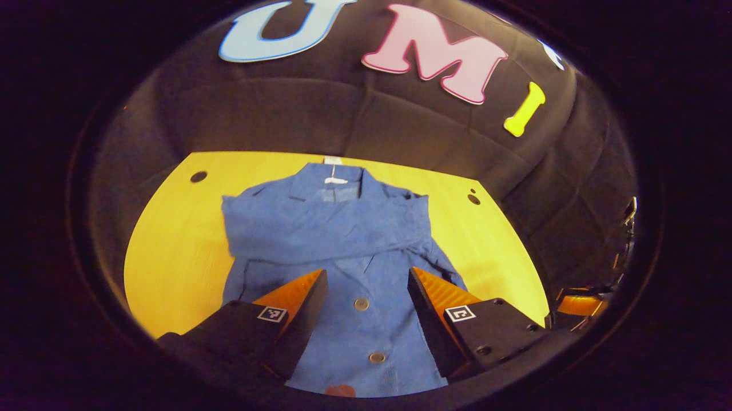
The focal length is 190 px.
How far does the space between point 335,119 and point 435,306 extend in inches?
19.41

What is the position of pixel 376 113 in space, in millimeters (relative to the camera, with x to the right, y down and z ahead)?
(28, -286, 418)

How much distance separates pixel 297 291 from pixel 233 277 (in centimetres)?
18.8

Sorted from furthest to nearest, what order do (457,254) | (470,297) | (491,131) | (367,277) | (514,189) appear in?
1. (514,189)
2. (491,131)
3. (457,254)
4. (367,277)
5. (470,297)

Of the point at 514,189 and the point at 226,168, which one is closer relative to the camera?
the point at 226,168

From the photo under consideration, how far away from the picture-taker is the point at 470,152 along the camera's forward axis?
0.527m

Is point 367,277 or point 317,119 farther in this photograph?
point 317,119

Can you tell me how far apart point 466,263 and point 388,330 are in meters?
0.233

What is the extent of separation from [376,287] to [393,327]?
0.075 metres

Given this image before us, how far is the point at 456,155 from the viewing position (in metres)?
0.548

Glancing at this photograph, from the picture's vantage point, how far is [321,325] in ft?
0.617

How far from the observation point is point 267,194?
0.352 m

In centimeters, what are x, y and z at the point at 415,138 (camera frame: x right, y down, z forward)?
(14.8, -24.0, 49.7)

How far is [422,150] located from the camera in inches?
21.18

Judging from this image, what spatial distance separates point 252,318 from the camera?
6.1cm

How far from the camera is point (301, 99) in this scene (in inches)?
14.03

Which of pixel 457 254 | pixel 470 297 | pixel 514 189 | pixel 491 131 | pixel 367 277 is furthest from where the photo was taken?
pixel 514 189

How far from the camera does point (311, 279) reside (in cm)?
12.4

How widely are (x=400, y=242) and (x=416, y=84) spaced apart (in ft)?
1.397

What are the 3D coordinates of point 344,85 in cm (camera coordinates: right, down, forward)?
(-5.1, -33.7, 34.0)

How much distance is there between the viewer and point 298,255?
0.264m

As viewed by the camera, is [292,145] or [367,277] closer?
[367,277]

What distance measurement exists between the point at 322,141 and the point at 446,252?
462 millimetres
